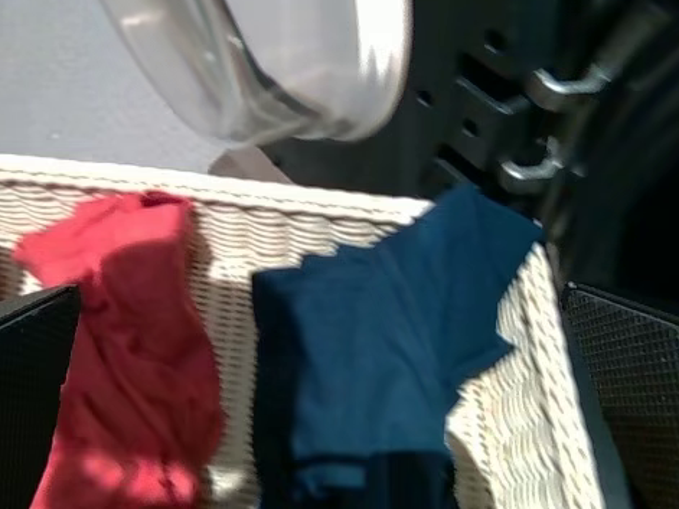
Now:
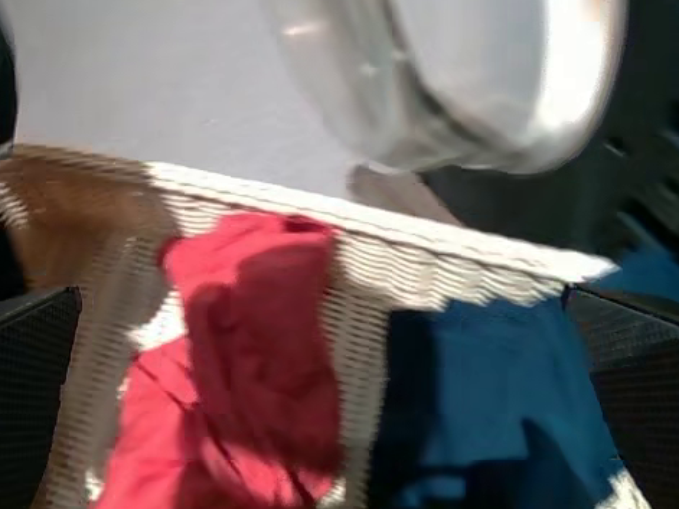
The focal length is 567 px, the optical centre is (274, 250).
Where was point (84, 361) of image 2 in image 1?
out of view
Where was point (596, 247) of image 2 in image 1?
[422, 191]
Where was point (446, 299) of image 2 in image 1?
[301, 256]
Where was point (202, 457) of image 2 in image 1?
[84, 433]
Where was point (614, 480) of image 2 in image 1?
[460, 390]
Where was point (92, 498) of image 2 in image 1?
out of view
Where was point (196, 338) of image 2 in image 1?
hidden
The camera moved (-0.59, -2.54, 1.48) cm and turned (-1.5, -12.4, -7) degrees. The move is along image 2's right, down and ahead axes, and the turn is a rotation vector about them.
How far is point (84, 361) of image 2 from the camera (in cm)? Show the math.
Match in image 1: out of view, so can't triangulate
Depth ~ 33.5 cm
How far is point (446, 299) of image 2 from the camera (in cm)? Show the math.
Match in image 1: (301, 256)
Lens distortion: small
Corrected for the turn = (301, 256) rotated by (1.5, 12.4, 7) degrees = (427, 252)
Disparity in y = 252 - 299 = -47 px
Pixels from centre = 252 - 250 = 2 px
Depth = (focal length * move down - pixels from centre * move ahead) / disparity = (567 * (-2.54) - 2 * 1.48) / (-47) = (-1440.18 - 2.96) / (-47) = -1443.14 / (-47) = 30.7 cm
